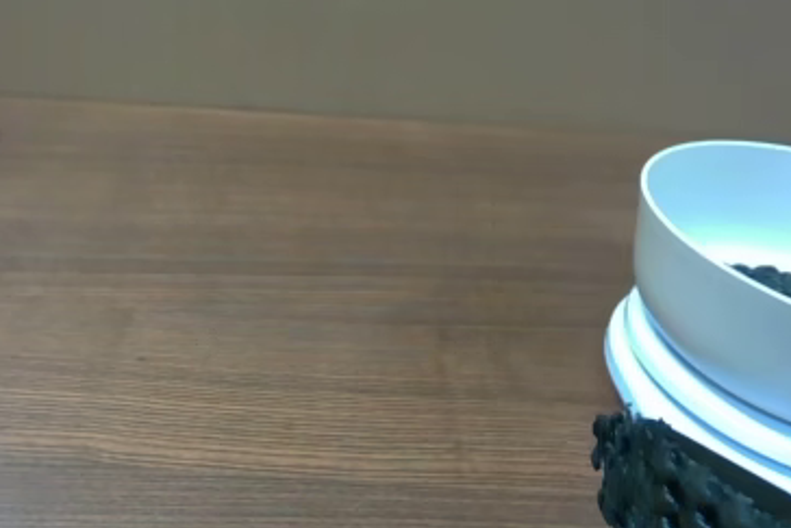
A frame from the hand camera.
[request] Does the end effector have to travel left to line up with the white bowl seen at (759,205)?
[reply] No.
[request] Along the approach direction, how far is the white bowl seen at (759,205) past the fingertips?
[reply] 10.1 inches.
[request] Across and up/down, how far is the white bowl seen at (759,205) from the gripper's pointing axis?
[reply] 9.7 inches right, then 3.6 inches down.
